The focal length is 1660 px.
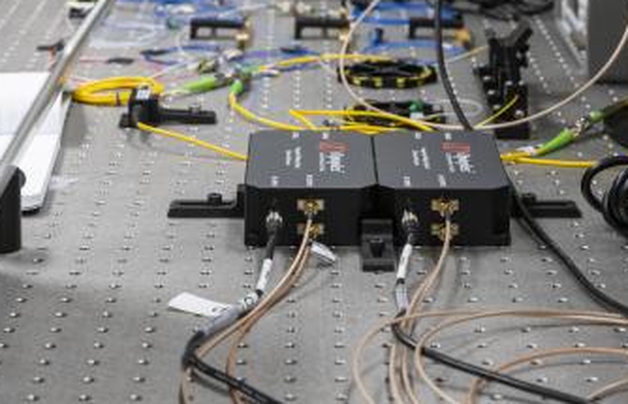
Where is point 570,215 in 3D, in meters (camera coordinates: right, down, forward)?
(0.21, 0.01, 1.35)

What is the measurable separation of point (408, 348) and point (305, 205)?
0.69ft

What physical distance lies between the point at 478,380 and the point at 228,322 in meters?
0.18

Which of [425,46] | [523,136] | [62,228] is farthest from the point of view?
[425,46]

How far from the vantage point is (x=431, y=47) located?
6.24 feet

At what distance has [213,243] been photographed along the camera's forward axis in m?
1.28

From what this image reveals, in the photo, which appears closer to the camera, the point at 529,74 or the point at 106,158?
the point at 106,158

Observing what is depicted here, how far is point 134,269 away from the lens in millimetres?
1226

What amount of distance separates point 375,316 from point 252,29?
93 cm

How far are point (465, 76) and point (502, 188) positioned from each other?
54 cm

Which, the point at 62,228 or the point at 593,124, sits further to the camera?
the point at 593,124

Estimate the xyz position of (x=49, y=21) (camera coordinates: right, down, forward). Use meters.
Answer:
(-0.33, -0.22, 2.04)

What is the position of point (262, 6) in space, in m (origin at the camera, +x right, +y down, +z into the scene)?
(-0.07, -0.25, 2.12)

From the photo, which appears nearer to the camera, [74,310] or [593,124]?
[74,310]

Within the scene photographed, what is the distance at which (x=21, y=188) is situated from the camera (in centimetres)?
131

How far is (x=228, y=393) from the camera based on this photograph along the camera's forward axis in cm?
101

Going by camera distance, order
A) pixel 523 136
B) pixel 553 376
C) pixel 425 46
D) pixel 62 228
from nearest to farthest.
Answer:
1. pixel 553 376
2. pixel 62 228
3. pixel 523 136
4. pixel 425 46

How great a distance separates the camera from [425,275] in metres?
1.20

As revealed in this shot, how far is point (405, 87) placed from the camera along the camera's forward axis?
1730 millimetres

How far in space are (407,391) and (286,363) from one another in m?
0.09

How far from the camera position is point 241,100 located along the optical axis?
1692mm

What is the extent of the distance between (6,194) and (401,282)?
30cm

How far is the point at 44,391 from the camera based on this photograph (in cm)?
102
